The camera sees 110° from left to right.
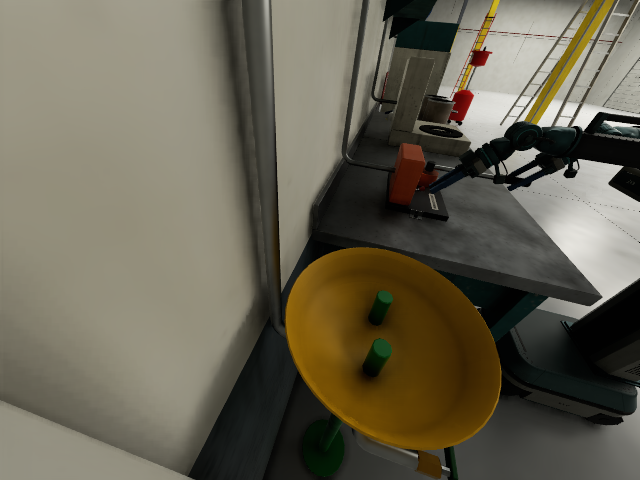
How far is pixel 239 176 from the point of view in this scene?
0.776 ft

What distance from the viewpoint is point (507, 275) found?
560mm

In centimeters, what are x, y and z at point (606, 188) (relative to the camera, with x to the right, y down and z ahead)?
(476.4, -85.6, 374.6)

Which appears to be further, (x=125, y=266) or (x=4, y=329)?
(x=125, y=266)

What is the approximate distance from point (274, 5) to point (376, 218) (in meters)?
0.557

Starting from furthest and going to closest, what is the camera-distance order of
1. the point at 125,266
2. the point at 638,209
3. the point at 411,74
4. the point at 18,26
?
1. the point at 638,209
2. the point at 411,74
3. the point at 125,266
4. the point at 18,26

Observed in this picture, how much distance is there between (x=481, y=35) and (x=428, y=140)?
17.716 m

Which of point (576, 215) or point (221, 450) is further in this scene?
point (576, 215)

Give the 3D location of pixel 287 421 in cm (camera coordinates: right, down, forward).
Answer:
(-14.6, 81.4, 101.1)

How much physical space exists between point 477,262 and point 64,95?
72.1 centimetres

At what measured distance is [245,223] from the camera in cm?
27.2

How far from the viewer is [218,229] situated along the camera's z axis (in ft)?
0.730

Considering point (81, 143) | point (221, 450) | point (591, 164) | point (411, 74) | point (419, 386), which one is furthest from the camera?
point (591, 164)

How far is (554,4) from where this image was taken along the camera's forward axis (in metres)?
20.257

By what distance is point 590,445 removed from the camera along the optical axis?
3.406 feet

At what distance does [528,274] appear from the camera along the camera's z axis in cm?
56.5

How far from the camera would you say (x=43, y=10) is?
8.5cm

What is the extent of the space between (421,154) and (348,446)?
119.4 cm

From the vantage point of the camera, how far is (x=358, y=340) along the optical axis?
38.9cm

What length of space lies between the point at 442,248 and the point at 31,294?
2.280 feet

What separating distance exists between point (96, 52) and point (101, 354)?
16.2 centimetres

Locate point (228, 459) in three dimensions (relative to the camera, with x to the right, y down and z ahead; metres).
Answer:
(-0.169, 0.406, 0.417)

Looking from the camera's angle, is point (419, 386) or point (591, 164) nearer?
point (419, 386)
